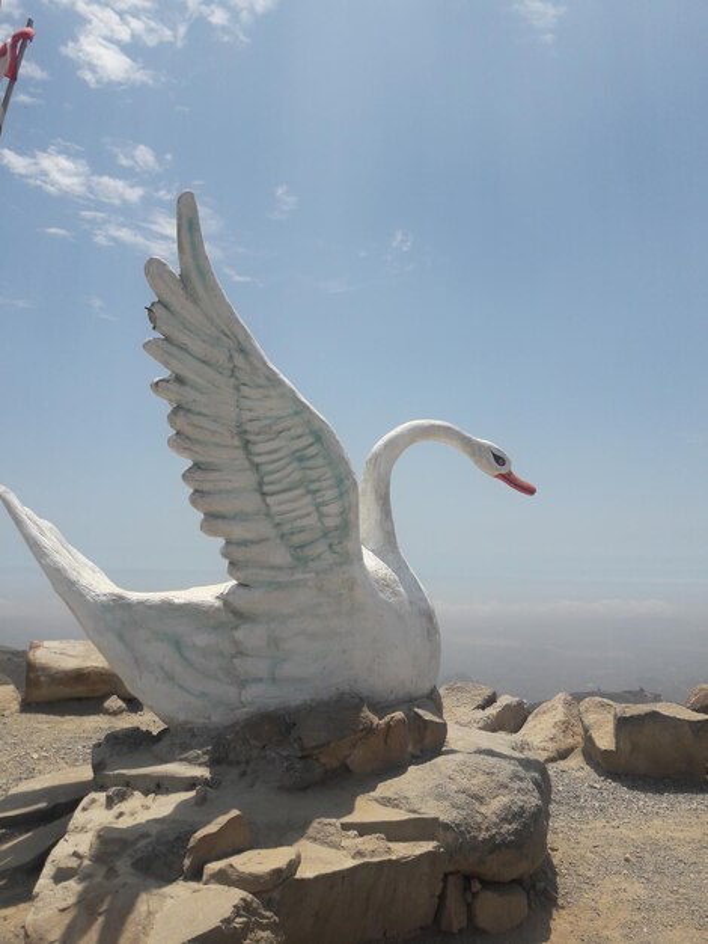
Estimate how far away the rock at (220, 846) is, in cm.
342.6
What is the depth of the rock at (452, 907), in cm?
383.4
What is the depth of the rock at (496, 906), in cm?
394.3
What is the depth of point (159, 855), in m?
3.497
